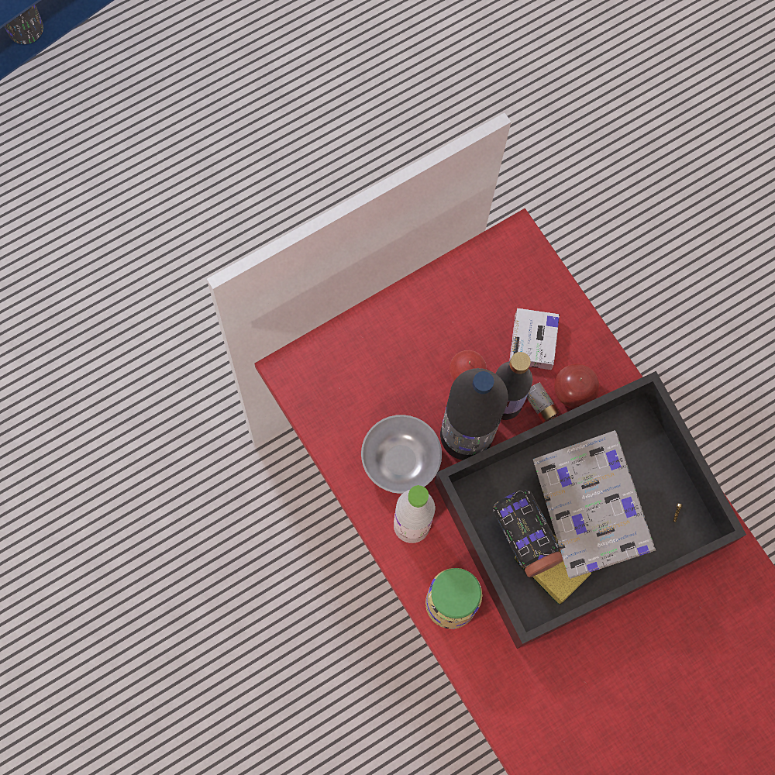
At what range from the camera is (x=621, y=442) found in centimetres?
231.8

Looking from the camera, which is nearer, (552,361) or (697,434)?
(552,361)

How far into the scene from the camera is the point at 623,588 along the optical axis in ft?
7.139

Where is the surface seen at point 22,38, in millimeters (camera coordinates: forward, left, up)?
(3421, 899, 859)

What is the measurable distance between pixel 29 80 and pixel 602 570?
200.8 centimetres

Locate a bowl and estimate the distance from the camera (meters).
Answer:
(401,453), 2.301 meters

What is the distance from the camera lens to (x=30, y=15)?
3359mm

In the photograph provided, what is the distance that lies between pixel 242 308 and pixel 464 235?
1.800 feet

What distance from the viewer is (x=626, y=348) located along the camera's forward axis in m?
3.277

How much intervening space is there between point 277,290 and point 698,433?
126.7cm

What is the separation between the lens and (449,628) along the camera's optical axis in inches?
87.36

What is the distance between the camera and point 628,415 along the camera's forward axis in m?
2.331

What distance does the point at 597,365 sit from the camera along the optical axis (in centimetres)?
235.8

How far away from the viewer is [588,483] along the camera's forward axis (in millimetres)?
2200

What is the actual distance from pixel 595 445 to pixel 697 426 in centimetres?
108.0

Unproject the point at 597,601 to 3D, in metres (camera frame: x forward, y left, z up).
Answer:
(2.169, -0.327, -0.333)

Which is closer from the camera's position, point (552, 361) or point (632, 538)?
point (632, 538)

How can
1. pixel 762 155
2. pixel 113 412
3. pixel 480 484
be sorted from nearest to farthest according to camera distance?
pixel 480 484 → pixel 113 412 → pixel 762 155
